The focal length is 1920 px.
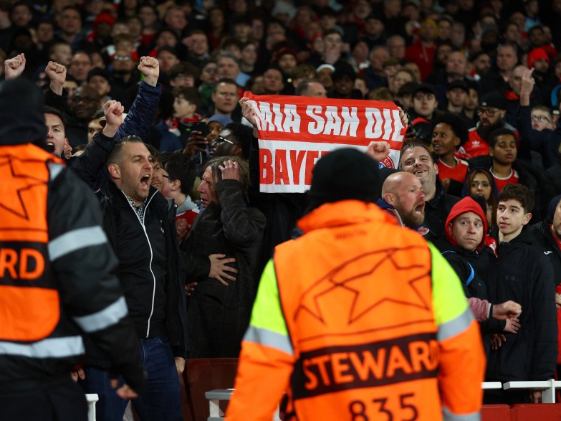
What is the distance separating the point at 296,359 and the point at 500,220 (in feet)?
21.9

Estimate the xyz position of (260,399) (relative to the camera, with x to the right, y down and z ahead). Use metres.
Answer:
(-0.08, 0.73, 7.44)

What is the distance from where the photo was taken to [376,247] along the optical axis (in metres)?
7.60

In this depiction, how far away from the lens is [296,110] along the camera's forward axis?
14570 millimetres

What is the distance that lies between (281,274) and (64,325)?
96 cm

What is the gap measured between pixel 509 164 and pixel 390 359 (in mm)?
11545

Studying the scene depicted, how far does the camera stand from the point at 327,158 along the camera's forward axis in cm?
778

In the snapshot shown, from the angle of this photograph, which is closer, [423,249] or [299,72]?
[423,249]

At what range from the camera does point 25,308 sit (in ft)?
25.4

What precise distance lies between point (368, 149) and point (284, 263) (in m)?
3.17

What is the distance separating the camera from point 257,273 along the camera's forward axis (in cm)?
1385

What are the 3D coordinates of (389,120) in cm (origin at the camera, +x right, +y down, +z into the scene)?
(85, -70, 1492)

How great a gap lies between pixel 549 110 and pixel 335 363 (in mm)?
18094

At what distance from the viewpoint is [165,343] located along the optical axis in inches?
470

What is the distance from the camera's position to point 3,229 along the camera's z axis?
25.5ft

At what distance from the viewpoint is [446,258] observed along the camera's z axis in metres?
12.8

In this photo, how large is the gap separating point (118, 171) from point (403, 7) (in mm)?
22179

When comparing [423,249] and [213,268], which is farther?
[213,268]

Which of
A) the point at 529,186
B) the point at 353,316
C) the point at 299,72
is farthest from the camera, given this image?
the point at 299,72

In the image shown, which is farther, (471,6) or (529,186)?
(471,6)

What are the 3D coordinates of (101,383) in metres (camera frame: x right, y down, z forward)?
(-1.05, 1.01, 11.25)

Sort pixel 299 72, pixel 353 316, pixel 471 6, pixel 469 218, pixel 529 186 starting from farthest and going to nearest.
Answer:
1. pixel 471 6
2. pixel 299 72
3. pixel 529 186
4. pixel 469 218
5. pixel 353 316

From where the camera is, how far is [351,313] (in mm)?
7470
